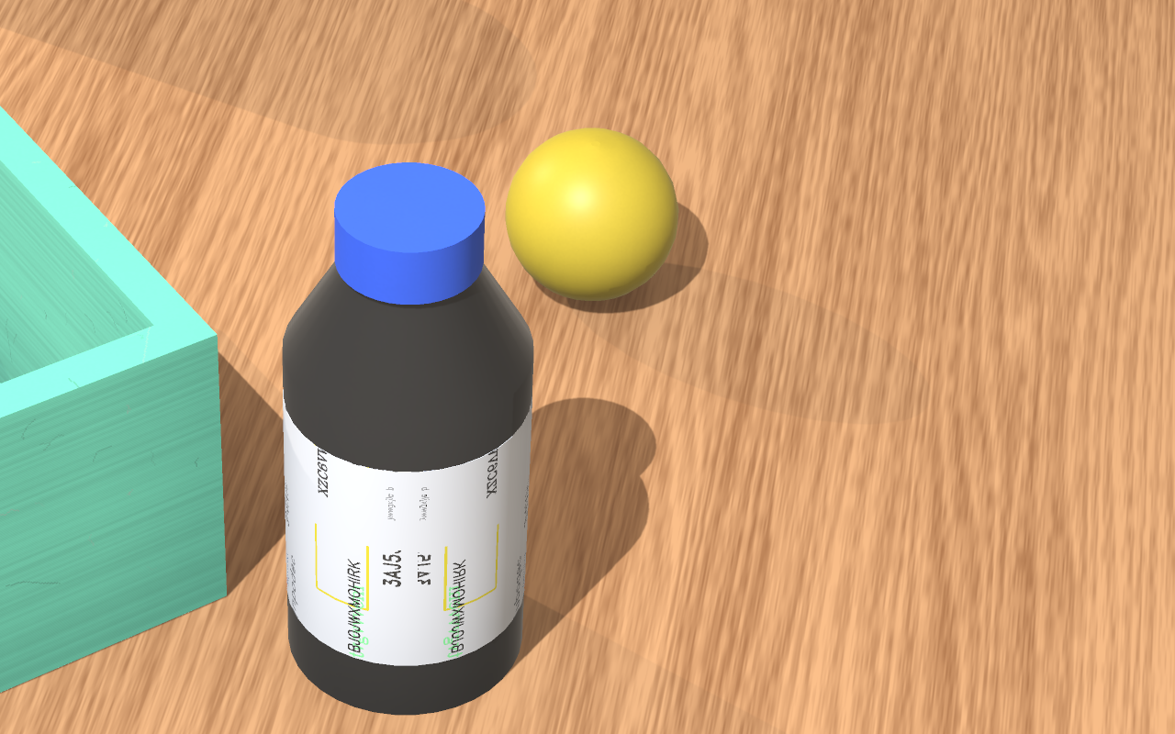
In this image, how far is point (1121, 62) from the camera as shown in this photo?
36.25 inches

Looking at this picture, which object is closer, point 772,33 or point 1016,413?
point 1016,413

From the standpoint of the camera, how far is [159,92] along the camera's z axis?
890 mm

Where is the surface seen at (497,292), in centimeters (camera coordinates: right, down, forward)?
(-1.8, -1.5, 67.5)

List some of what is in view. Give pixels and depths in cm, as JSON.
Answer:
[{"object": "ball", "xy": [591, 214], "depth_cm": 79.9}]

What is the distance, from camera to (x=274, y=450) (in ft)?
2.559

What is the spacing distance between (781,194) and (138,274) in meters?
0.218

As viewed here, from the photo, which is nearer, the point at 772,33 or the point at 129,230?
the point at 129,230

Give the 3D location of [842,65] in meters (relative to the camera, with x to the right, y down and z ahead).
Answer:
(0.070, -0.083, 0.914)

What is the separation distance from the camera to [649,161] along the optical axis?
0.810 metres

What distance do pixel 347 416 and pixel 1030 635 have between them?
17.4 centimetres

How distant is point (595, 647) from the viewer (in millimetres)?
734

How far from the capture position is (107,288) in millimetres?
709

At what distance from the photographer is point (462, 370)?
2.179ft

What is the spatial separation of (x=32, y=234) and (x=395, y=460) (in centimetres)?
11.8

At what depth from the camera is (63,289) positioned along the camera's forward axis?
732mm

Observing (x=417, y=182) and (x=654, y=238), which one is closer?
(x=417, y=182)

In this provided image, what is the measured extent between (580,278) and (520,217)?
0.021 m
